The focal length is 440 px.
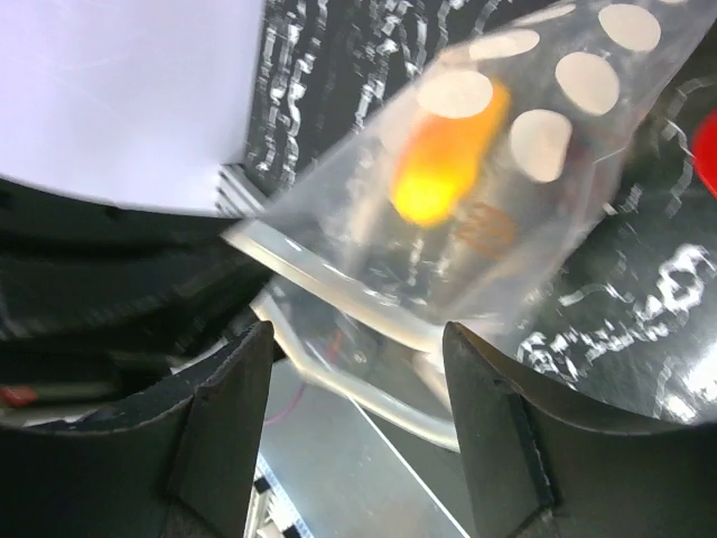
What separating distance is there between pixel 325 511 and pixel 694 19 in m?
0.720

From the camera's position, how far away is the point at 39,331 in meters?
0.112

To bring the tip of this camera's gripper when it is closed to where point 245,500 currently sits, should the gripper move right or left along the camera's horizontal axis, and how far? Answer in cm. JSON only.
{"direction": "left", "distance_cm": 2.8}

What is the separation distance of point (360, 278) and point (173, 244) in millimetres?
67

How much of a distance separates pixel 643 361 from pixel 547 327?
0.230 ft

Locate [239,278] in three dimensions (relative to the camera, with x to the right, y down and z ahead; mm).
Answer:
(-50, 2, 177)

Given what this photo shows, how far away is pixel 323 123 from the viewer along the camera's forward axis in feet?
1.649

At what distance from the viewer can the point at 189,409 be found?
77 millimetres

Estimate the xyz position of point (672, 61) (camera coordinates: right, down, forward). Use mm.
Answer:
(184, -126, 257)

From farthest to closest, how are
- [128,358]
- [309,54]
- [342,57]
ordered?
[309,54] → [342,57] → [128,358]

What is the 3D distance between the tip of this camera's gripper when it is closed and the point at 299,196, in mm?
58

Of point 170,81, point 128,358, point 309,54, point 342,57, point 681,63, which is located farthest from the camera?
point 170,81

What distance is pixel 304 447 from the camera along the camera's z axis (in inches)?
27.33

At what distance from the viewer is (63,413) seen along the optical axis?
13.6 cm

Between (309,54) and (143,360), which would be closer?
(143,360)

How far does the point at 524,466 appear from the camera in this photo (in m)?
0.075

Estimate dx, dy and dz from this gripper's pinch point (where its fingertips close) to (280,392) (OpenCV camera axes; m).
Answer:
(-0.132, 0.174, 0.563)

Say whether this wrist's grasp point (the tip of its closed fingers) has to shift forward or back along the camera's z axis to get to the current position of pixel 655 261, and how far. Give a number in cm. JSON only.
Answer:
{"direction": "forward", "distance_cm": 13.6}

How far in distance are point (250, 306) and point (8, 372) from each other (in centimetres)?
9.7

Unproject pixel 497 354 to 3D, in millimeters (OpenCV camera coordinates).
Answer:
(34, 20, 109)

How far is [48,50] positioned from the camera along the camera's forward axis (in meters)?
0.475

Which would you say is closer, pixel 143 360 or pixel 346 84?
pixel 143 360

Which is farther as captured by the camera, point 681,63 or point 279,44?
point 279,44

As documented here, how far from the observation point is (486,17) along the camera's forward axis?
0.335 m

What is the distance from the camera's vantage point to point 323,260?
0.519 feet

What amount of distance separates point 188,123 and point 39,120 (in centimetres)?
17.7

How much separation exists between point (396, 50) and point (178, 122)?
35.6 centimetres
